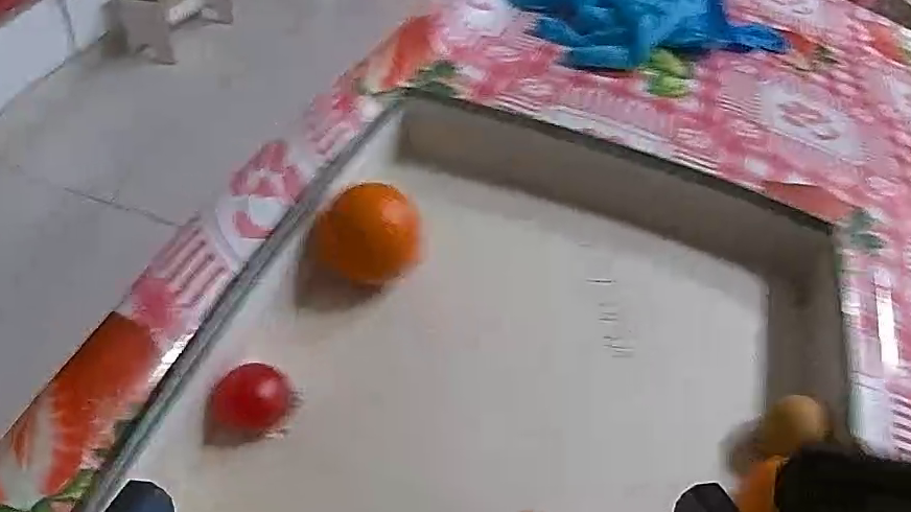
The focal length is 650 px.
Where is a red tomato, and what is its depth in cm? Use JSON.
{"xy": [256, 396], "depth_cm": 19.7}
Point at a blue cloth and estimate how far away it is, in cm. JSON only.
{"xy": [604, 14], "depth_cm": 39.1}
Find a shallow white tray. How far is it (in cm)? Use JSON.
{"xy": [599, 316], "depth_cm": 24.3}
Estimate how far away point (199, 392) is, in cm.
19.2
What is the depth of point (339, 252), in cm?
23.4
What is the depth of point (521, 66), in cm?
37.0
